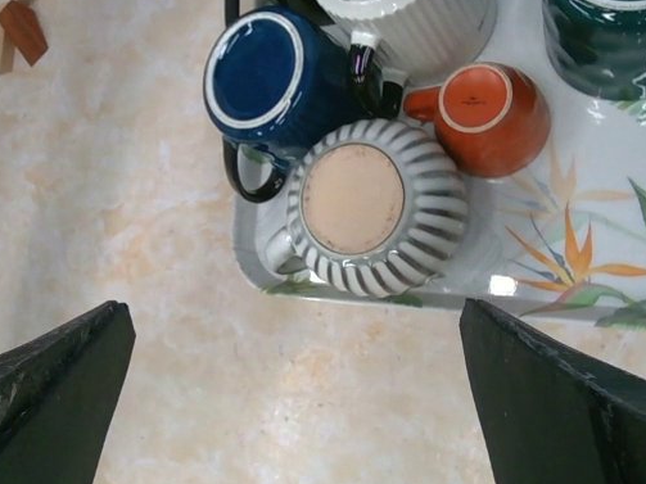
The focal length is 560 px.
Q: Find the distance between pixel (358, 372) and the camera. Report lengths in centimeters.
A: 36.7 cm.
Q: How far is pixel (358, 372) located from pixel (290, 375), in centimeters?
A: 5.1 cm.
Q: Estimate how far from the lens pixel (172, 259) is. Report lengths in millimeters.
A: 451 mm.
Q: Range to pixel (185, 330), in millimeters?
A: 436 mm.
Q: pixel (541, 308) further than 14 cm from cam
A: Yes.
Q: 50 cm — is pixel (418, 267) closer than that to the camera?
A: Yes.
